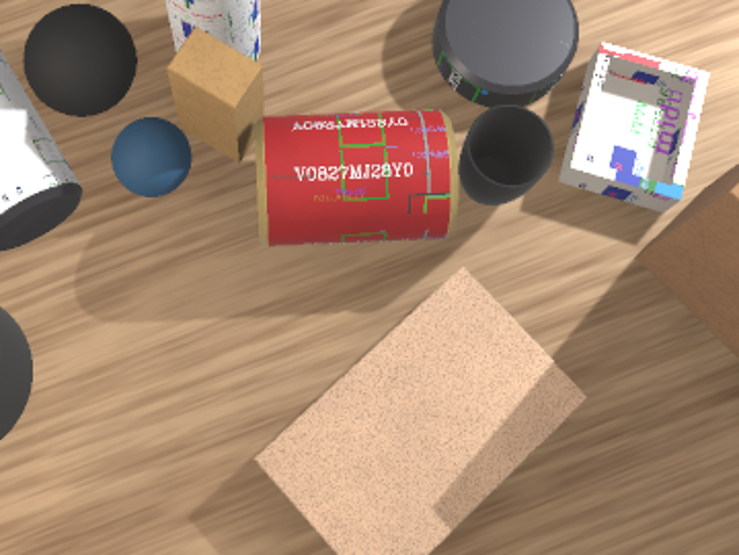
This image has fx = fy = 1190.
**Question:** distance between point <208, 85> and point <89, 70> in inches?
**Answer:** About 3.4 inches

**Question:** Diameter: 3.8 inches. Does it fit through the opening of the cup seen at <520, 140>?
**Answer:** Nope

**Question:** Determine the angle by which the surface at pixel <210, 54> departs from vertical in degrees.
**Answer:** About 90 deg

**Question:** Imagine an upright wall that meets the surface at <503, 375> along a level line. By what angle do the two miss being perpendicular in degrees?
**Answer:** About 0 deg

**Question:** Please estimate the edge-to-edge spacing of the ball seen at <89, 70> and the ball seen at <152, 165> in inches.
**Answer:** About 0.6 inches

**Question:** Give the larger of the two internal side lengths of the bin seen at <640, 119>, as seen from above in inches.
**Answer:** About 2.7 inches

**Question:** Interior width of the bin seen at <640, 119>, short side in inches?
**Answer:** About 2.0 inches

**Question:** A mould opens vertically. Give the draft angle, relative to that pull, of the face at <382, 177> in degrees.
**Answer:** About 74 deg

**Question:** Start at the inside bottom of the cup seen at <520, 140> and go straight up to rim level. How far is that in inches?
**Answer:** About 2.8 inches

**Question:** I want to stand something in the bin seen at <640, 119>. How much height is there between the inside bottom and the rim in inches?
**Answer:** About 1.0 inches

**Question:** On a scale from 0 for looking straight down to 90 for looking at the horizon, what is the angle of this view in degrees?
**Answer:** About 12 deg

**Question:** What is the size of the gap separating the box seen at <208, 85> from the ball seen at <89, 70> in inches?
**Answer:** About 1.3 inches

